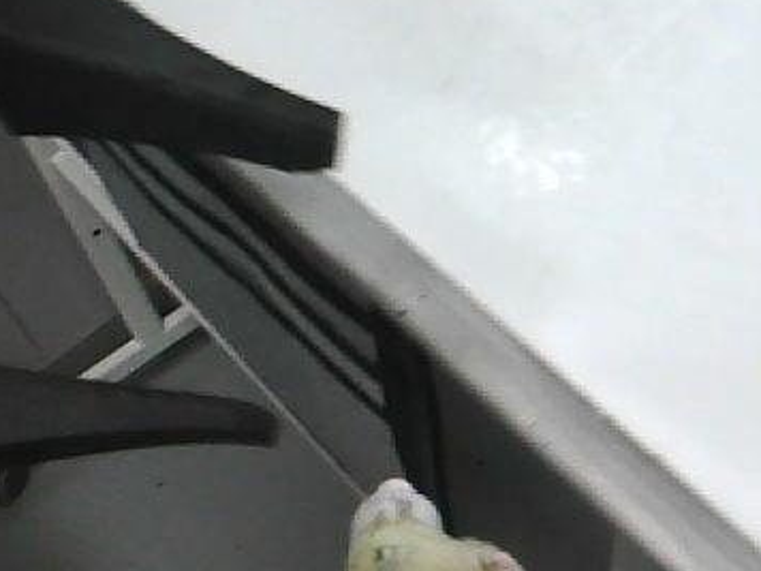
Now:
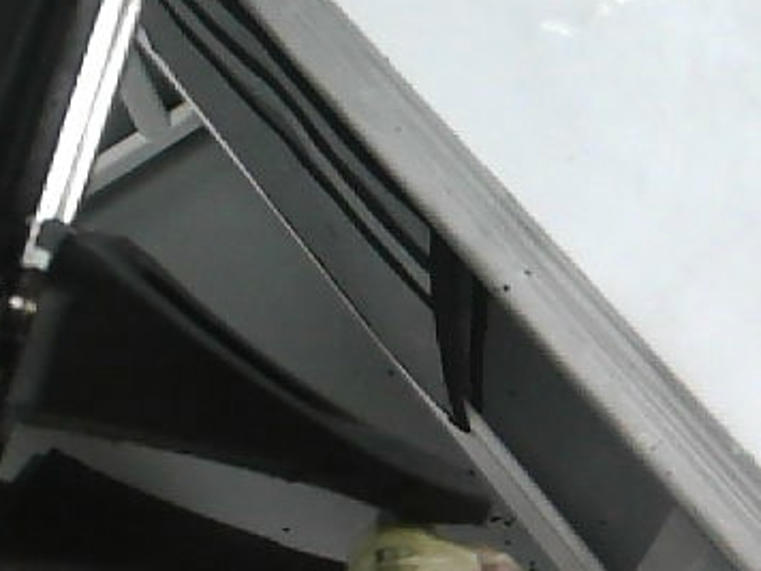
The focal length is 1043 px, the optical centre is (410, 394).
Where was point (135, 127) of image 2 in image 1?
[131, 334]
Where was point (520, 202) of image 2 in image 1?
[410, 241]
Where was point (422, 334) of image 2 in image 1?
[388, 459]
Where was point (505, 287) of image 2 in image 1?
[402, 312]
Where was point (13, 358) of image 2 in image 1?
moved
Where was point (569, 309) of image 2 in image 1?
[456, 321]
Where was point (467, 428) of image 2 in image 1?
hidden
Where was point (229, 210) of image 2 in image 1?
hidden
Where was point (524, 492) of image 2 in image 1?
out of view
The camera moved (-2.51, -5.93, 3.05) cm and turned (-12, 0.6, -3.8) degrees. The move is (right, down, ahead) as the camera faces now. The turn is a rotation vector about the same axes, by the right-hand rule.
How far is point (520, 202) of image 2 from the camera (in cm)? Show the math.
Same point in image 1: (410, 241)
Lens distortion: small
Corrected for the turn = (410, 241) rotated by (12, -0.6, 3.8) degrees = (417, 7)
Disparity in y = 7 - 202 = -195 px
Pixels from centre = 7 - 394 = -387 px
Depth = (focal length * move down - pixels from centre * move ahead) / disparity = (1043 * (-5.93) - (-387) * 3.05) / (-195) = (-6184.99 - (-1180.35)) / (-195) = -5004.64 / (-195) = 25.7 cm
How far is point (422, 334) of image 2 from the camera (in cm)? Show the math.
Same point in image 1: (388, 459)
Lens distortion: small
Corrected for the turn = (388, 459) rotated by (12, -0.6, 3.8) degrees = (380, 238)
Disparity in y = 238 - 334 = -96 px
Pixels from centre = 238 - 394 = -156 px
Depth = (focal length * move down - pixels from centre * move ahead) / disparity = (1043 * (-5.93) - (-156) * 3.05) / (-96) = (-6184.99 - (-475.8)) / (-96) = -5709.19 / (-96) = 59.5 cm
